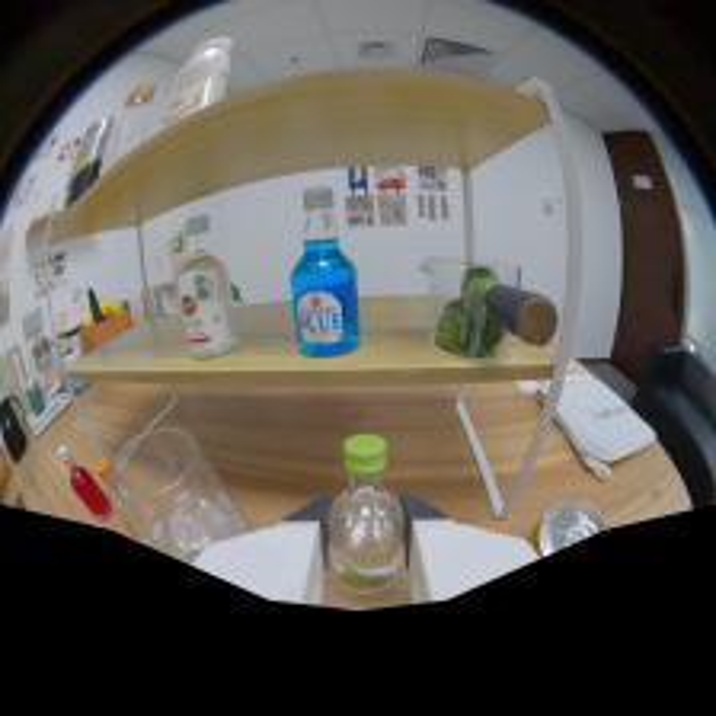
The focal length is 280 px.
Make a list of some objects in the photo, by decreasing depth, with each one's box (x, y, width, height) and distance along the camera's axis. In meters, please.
- white bottle: [163, 224, 22, 60]; 1.146 m
- clear glass bottle: [179, 214, 61, 144]; 0.153 m
- blue liquid bottle: [291, 189, 70, 169]; 0.145 m
- glass pitcher: [419, 256, 102, 105]; 0.144 m
- glass pitcher: [112, 428, 137, 135]; 0.140 m

